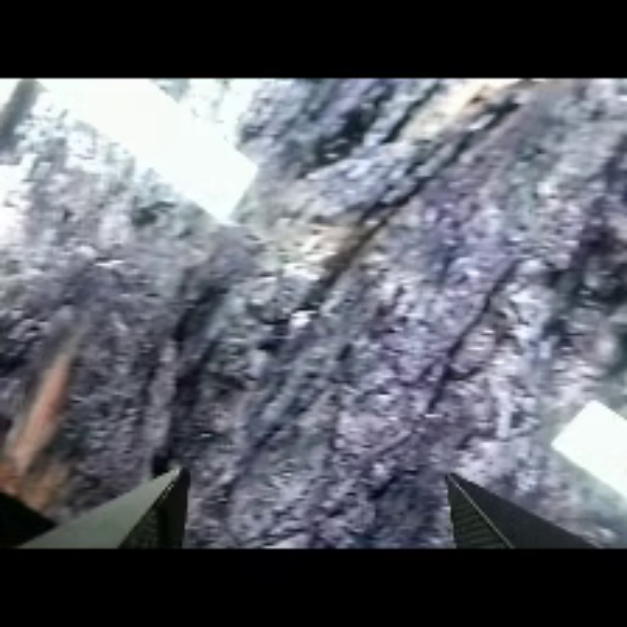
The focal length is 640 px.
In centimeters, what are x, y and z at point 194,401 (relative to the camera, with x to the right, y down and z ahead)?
(-3.8, 2.6, 31.7)

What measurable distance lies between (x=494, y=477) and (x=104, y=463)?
194 mm

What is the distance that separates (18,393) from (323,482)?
0.529 ft

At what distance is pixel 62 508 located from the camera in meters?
0.339

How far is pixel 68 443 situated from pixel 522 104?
265mm

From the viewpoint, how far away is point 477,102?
0.890 feet

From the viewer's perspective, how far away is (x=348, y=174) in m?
0.285

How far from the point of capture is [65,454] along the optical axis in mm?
332

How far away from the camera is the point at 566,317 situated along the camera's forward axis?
288 mm

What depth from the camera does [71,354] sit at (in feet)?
1.048

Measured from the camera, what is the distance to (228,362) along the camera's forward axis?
0.310 meters

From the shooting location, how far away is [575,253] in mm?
282

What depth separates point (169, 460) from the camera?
0.326 meters

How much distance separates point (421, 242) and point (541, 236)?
0.052m

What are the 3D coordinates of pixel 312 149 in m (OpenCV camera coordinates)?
(0.018, -0.088, 0.284)

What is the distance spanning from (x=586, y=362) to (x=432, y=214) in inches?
3.83

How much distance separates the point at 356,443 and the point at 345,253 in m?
0.092

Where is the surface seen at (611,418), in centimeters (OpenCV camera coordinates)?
(15.7, 3.2, 29.7)
